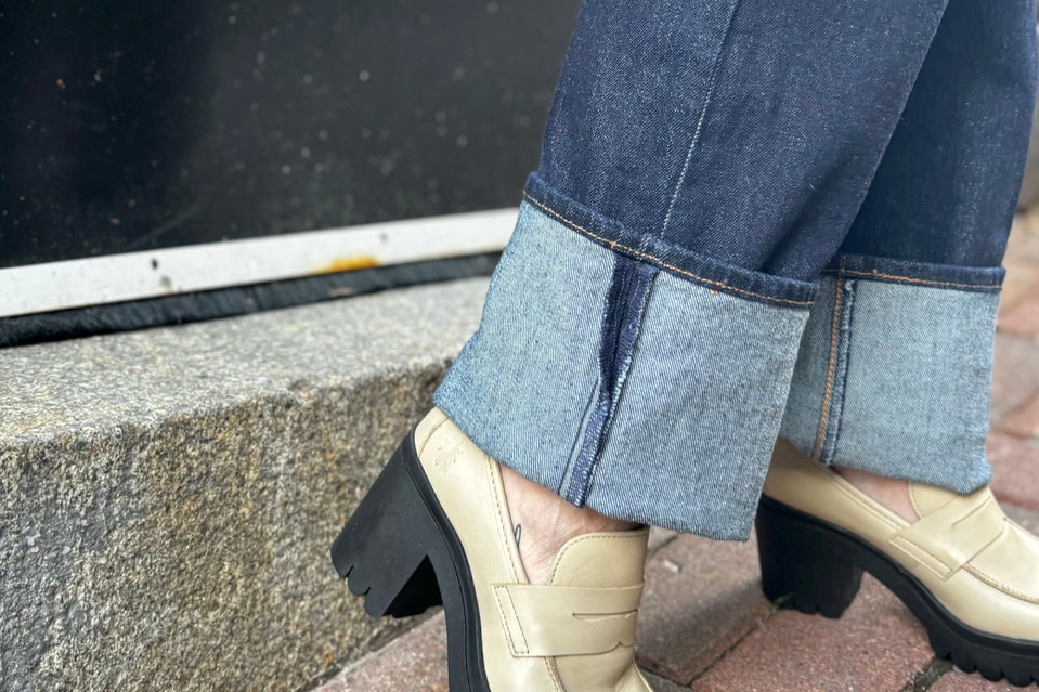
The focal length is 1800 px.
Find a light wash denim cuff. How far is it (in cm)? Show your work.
Position in the image: (628, 373)
Opposite edges: (488, 303), (773, 443)
Size in the image = sqrt((773 - 488)^2 + (443 - 303)^2) = 318 px
True size: about 14.8 cm
Depth = focal length * true size / size in the image = 1800 * 14.8 / 318 = 83.8 cm
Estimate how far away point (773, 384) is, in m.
0.846
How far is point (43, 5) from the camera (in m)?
1.007
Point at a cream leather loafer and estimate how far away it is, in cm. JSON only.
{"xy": [529, 645], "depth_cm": 86.5}
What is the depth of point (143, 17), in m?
1.059
